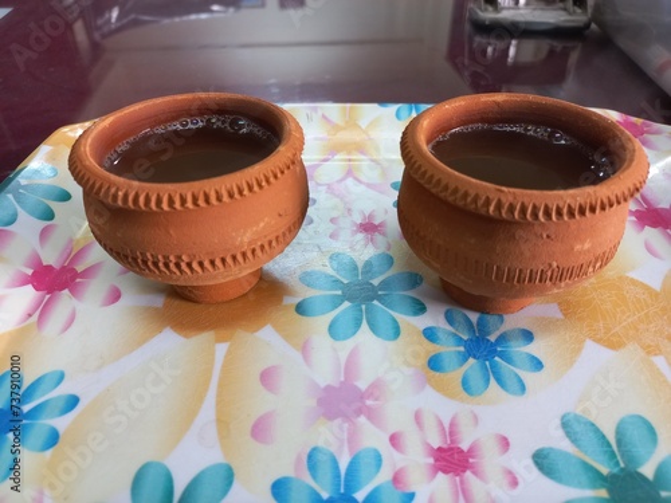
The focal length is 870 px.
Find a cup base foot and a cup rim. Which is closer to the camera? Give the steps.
Cup base foot: at (483, 301), depth ≈ 28.0 cm
Cup rim: at (509, 195), depth ≈ 24.0 cm
Depths: 24.0 < 28.0
Closer: cup rim
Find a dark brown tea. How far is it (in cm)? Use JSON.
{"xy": [522, 157], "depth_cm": 27.9}
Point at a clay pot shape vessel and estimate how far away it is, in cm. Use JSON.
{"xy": [514, 219], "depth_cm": 24.1}
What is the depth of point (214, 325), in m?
0.281
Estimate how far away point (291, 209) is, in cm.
27.2
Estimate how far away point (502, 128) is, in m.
0.291
